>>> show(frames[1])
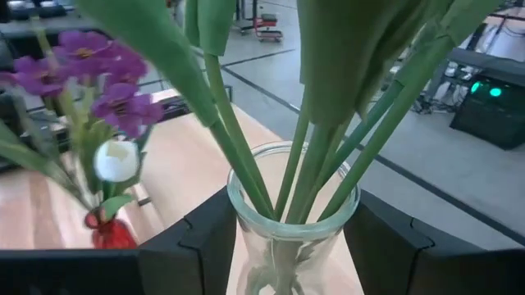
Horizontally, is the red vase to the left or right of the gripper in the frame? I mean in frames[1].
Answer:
Left
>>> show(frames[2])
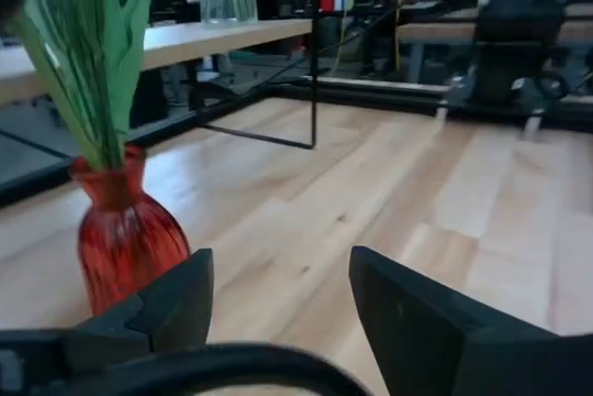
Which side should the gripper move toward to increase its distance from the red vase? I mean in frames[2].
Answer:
Right
